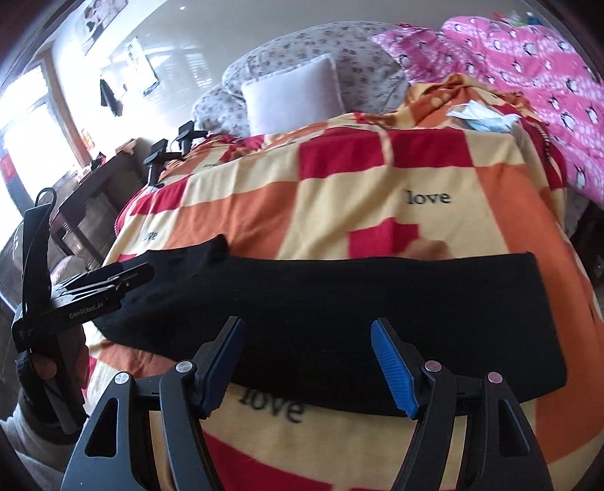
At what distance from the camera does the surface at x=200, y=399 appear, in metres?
0.060 m
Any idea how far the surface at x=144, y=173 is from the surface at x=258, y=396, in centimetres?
217.0 cm
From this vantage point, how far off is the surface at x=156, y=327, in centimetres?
19.4 cm
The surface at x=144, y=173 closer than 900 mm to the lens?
No
